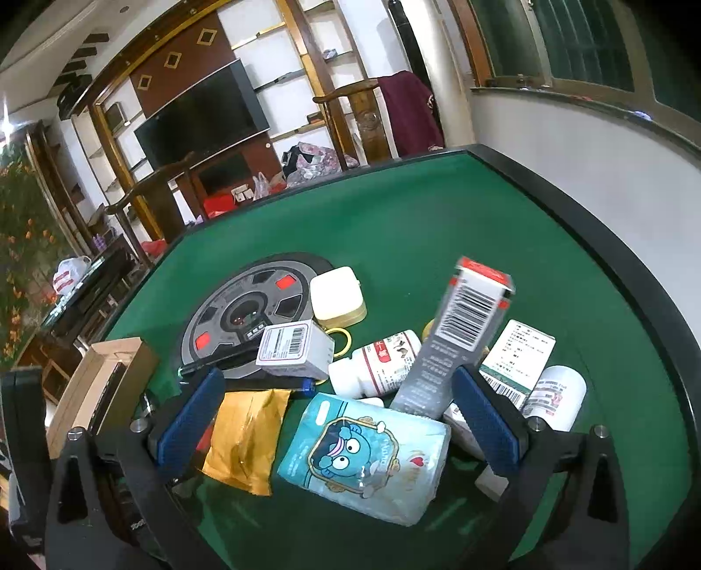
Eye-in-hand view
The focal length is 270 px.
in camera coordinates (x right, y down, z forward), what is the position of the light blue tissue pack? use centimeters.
(1.2, 7.7, 10.7)
